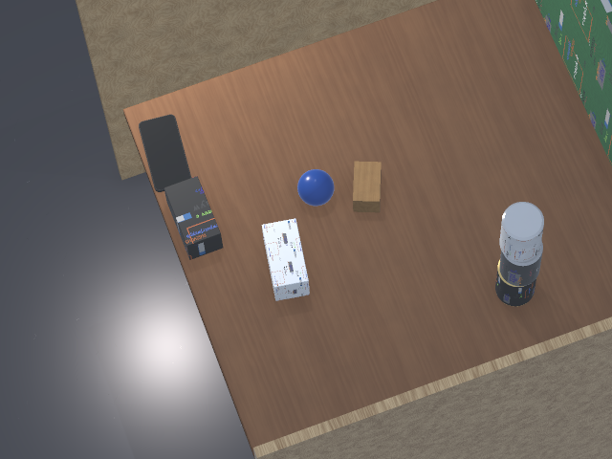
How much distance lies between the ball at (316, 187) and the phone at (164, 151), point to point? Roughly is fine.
~0.3 m
